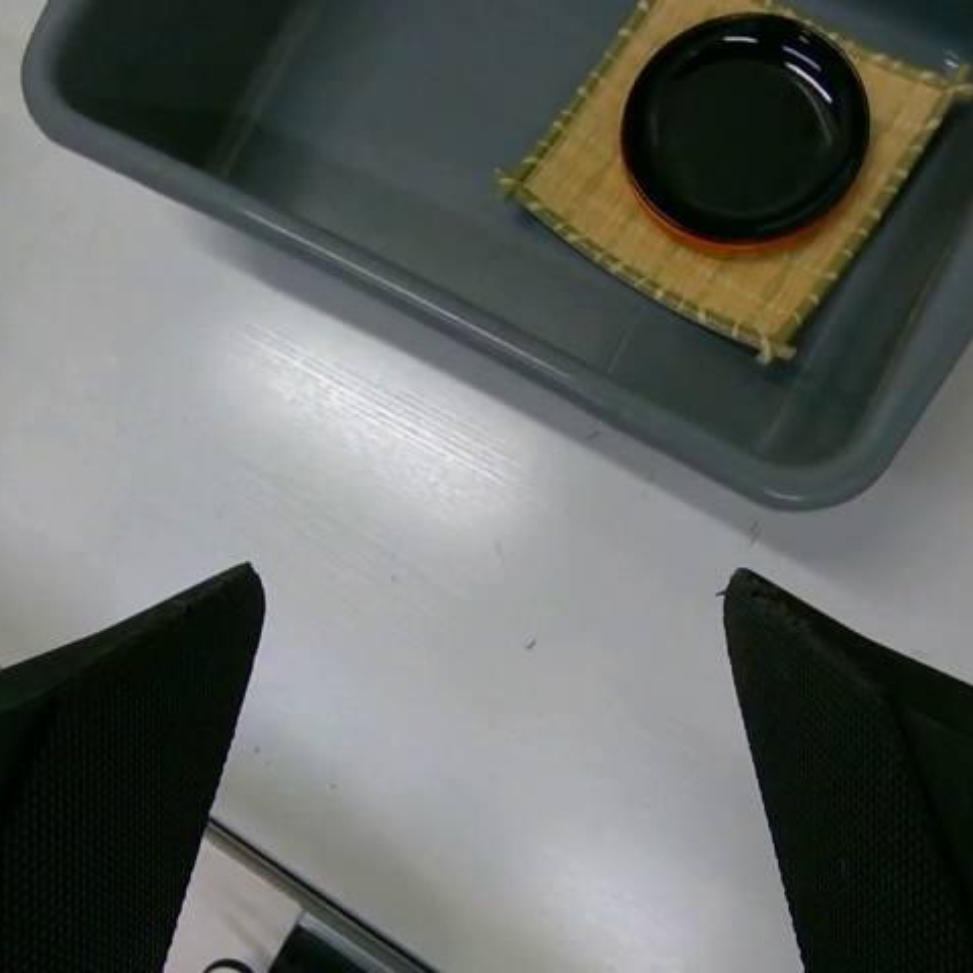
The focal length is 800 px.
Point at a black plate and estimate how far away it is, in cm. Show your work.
Position in the image: (744, 122)
Endpoints: (623, 129), (868, 129)
Size in the image = 868 - 623 = 245 px
Physical size ≈ 15.0 cm
Depth = focal length × physical size / size in the image = 800 × 15.0 / 245 = 49.0 cm
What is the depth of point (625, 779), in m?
0.493
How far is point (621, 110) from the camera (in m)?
0.526
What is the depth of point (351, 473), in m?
0.537
